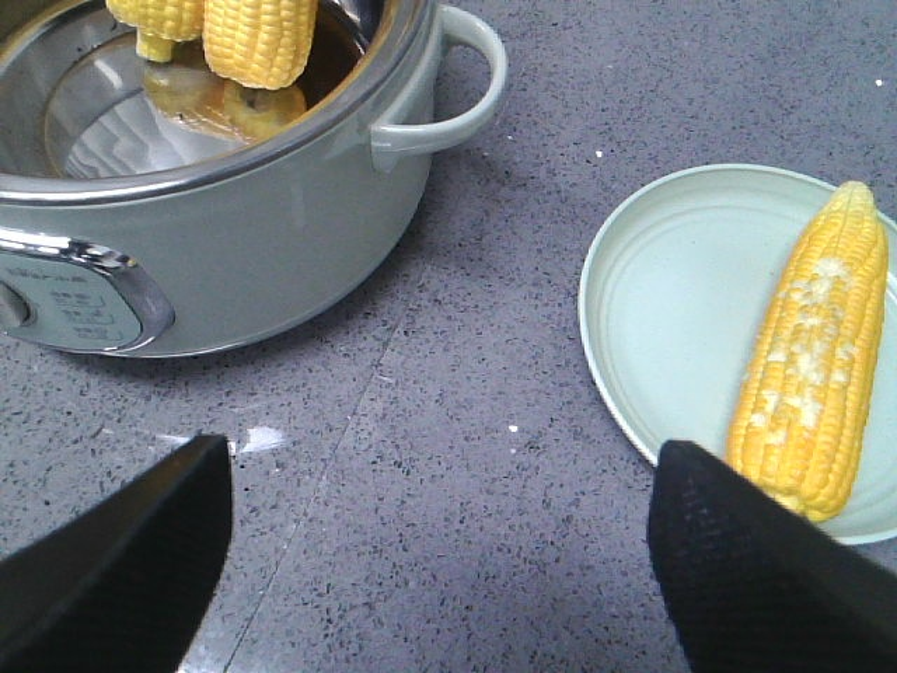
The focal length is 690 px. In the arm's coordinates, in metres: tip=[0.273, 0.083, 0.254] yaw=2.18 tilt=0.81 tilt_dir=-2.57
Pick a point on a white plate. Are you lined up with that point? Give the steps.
White plate: at (683, 262)
Where the gripper would land, going straight down: (421, 582)
Error right in the image ≈ 0.135 m
Error up in the image ≈ 0.162 m
Image right, in the arm's axes = (cos(yaw), sin(yaw)) = (cos(2.18), sin(2.18)) = (-0.572, 0.820)
Image up, in the arm's axes = (-sin(yaw), cos(yaw)) = (-0.820, -0.572)
Move = error right * image right + error up * image up = 0.135 * (-0.572, 0.820) + 0.162 * (-0.820, -0.572) = (-0.210, 0.018) m
New position = tip + move = (0.273, 0.083) + (-0.210, 0.018) = (0.063, 0.101) m
Length of the move = sqrt((-0.210)^2 + 0.018^2) = 0.211 m
Lined up (within 0.02 m)? 0.211 >= 0.02, so no
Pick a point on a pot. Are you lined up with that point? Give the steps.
Pot: at (160, 239)
Where the gripper would land, going straight down: (421, 582)
Error right in the image ≈ -0.093 m
Error up in the image ≈ 0.099 m
Image right, in the arm's axes = (cos(yaw), sin(yaw)) = (cos(2.18), sin(2.18)) = (-0.572, 0.820)
Image up, in the arm's axes = (-sin(yaw), cos(yaw)) = (-0.820, -0.572)
Move = error right * image right + error up * image up = -0.093 * (-0.572, 0.820) + 0.099 * (-0.820, -0.572) = (-0.028, -0.133) m
New position = tip + move = (0.273, 0.083) + (-0.028, -0.133) = (0.245, -0.050) m
Length of the move = sqrt((-0.028)^2 + (-0.133)^2) = 0.136 m
Lined up (within 0.02 m)? 0.136 >= 0.02, so no
